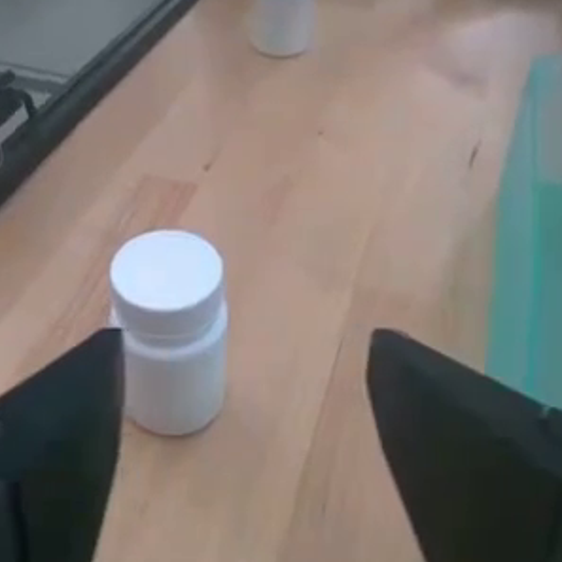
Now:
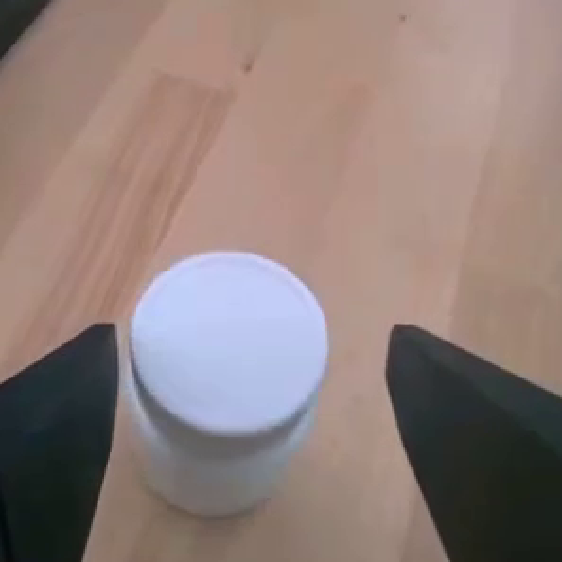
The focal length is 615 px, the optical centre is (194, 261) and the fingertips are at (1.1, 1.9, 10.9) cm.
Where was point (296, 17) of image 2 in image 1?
[243, 135]
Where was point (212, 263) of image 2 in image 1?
[158, 238]
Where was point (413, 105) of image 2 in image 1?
[324, 188]
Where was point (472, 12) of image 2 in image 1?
[370, 127]
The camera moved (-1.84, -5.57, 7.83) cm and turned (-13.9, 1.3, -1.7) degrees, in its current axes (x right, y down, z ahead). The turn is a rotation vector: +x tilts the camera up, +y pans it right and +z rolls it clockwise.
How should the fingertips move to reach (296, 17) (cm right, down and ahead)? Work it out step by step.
Same point in image 1: (243, 135)
Lens distortion: small
Corrected for the turn = (243, 135) rotated by (13.9, -1.3, 1.7) degrees = (239, -30)
Disparity in x = 239 - 296 = -57 px
Pixels from centre = 239 - 194 = 45 px
Depth = (focal length * move right - pixels from centre * move ahead) / disparity = (615 * (-1.84) - 45 * 7.83) / (-57) = (-1131.6 - 352.35) / (-57) = -1483.95 / (-57) = 26.0 cm
Right of the camera = (x - centre x) * depth / focal length = (296 - 194) * 26.0 / 615 = 4.3 cm
Down from the camera = (y - centre y) * depth / focal length = (17 - 261) * 26.0 / 615 = -10.3 cm
Offset = (right, down, depth) - fingertips = (4.3, -10.3, 26.0) - (1.1, 1.9, 10.9) = (3.2, -12.2, 15.1) cm
Is that point where the fingertips would close? no
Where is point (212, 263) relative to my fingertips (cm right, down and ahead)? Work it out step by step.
Same point in image 1: (158, 238)
Lens distortion: small
Corrected for the turn = (158, 238) rotated by (13.9, -1.3, 1.7) degrees = (145, 83)
Disparity in y = 83 - 263 = -180 px
Pixels from centre = 83 - 261 = -178 px
Depth = (focal length * move down - pixels from centre * move ahead) / disparity = (615 * (-5.57) - (-178) * 7.83) / (-180) = (-3425.55 - (-1393.74)) / (-180) = -2031.81 / (-180) = 11.3 cm
Right of the camera = (x - centre x) * depth / focal length = (212 - 194) * 11.3 / 615 = 0.3 cm
Down from the camera = (y - centre y) * depth / focal length = (263 - 261) * 11.3 / 615 = 0.0 cm
Offset = (right, down, depth) - fingertips = (0.3, 0.0, 11.3) - (1.1, 1.9, 10.9) = (-0.8, -1.9, 0.4) cm
Is that point where the fingertips would close? maybe
